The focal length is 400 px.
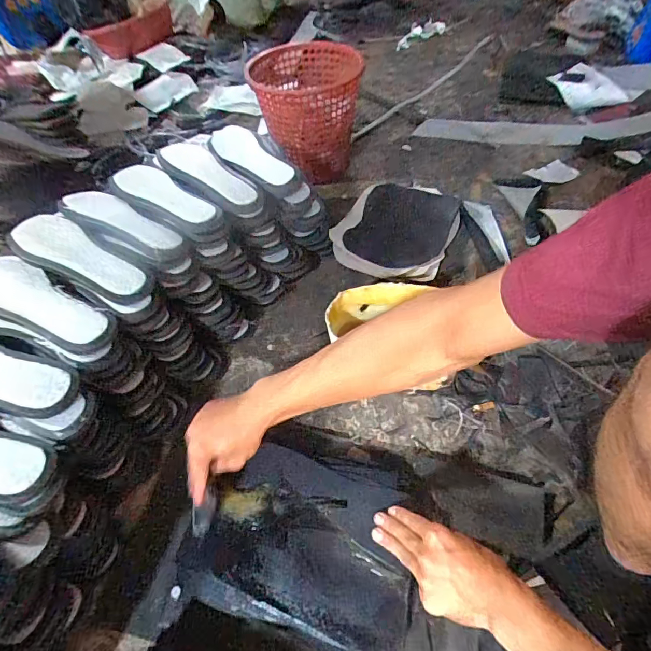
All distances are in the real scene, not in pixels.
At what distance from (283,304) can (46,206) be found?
1.689 feet

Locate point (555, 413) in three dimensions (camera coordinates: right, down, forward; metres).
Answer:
(0.341, 0.130, 0.596)

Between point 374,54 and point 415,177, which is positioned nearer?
point 415,177

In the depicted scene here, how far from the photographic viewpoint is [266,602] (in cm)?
44.5

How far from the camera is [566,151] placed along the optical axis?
1.000m

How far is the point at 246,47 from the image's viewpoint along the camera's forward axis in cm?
151.6

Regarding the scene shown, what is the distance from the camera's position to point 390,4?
6.210 ft

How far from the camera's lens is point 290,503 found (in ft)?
1.650

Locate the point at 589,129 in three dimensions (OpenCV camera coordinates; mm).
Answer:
(674, -499, 1025)

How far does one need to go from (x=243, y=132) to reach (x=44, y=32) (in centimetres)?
146.3

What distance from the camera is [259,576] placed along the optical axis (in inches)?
18.14

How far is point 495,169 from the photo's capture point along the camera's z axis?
0.984 m

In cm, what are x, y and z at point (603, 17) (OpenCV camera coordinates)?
(90.4, -100.2, 130.9)

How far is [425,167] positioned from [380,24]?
4.517 feet

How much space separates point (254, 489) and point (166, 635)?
0.188 m

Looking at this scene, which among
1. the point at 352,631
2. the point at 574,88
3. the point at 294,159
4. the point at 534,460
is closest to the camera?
the point at 352,631

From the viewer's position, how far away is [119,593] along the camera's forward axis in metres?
0.496

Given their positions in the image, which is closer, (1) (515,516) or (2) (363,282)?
(1) (515,516)

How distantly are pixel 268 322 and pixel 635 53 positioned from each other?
1.388 meters

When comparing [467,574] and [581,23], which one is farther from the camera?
[581,23]

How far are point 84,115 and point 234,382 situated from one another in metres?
0.974

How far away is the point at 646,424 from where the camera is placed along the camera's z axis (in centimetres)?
18.5

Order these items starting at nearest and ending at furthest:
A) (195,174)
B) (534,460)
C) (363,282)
(534,460) → (195,174) → (363,282)
